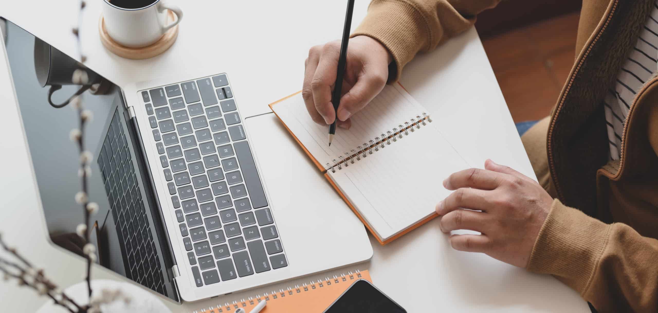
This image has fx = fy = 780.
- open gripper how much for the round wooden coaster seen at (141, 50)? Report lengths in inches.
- Roughly 3.8 inches
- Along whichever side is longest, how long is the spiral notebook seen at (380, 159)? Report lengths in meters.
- Roughly 0.239 meters
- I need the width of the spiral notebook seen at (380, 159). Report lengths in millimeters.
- Roughly 157 millimeters
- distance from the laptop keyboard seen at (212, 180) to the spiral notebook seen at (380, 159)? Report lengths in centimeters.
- Roughly 20.8 centimeters
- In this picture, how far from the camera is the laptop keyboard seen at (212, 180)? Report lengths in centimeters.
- Roughly 94.2 centimeters
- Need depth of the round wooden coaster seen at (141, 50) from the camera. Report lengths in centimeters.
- Roughly 102.0 centimeters
